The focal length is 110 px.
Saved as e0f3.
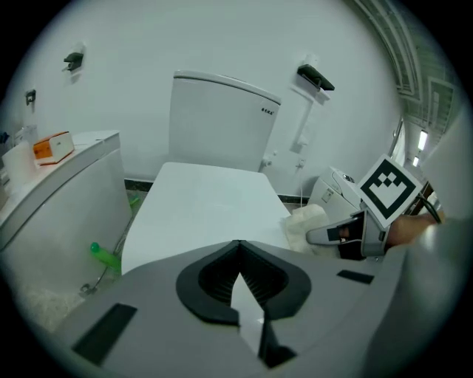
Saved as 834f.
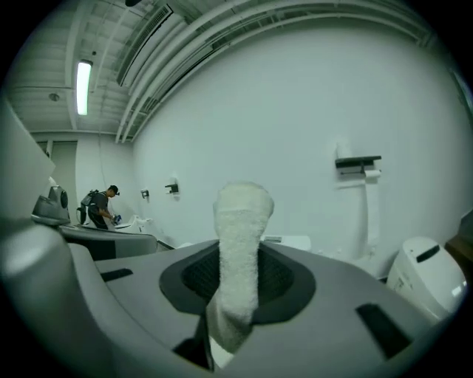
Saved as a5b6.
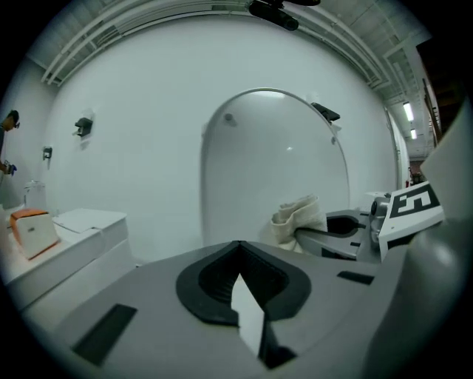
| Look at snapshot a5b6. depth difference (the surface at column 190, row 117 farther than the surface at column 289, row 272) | 455 mm |
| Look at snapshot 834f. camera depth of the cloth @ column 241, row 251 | 79 mm |
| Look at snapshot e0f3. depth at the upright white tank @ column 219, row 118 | 312 mm |
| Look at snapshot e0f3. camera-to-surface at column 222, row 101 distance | 281 mm |
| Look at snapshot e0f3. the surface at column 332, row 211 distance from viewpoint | 667 mm |
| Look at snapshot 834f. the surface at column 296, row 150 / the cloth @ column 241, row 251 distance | 762 mm |
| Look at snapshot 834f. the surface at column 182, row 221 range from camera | 1343 mm |
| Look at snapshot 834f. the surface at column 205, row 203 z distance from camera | 1106 mm |
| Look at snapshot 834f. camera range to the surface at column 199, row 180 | 1117 mm |
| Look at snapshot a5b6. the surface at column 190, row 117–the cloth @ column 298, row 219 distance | 645 mm |
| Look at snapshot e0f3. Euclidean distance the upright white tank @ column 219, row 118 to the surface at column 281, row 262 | 372 mm |
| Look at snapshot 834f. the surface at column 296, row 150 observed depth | 668 mm |
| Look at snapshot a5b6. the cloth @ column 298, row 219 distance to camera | 143 mm |
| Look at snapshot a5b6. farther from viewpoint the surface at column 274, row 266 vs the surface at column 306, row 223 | The surface at column 306, row 223 |
